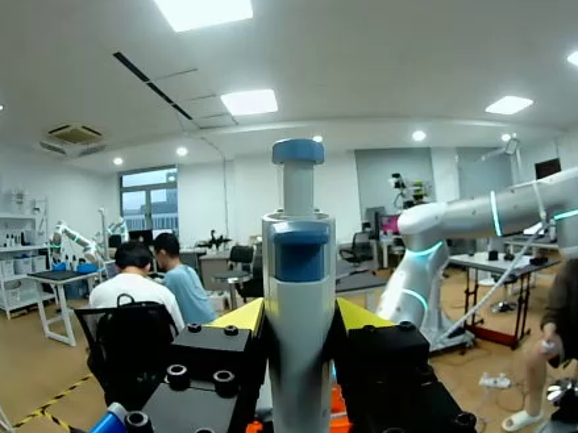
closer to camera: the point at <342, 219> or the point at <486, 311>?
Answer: the point at <486, 311>
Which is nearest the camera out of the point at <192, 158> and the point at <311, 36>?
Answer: the point at <311, 36>
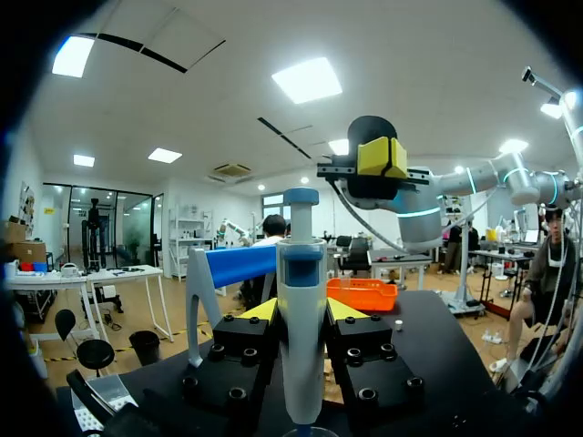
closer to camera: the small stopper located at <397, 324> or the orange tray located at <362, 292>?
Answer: the small stopper
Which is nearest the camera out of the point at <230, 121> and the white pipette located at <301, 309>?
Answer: the white pipette located at <301, 309>
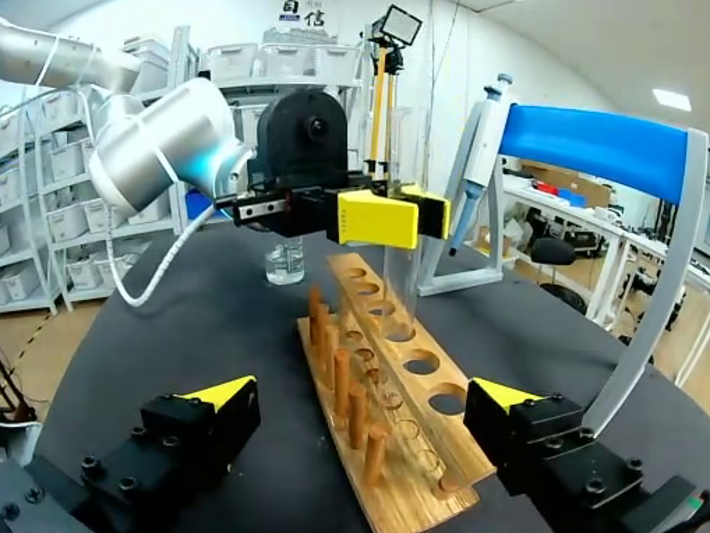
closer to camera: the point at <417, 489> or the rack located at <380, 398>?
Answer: the point at <417, 489>
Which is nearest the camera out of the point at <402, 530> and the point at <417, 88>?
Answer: the point at <402, 530>
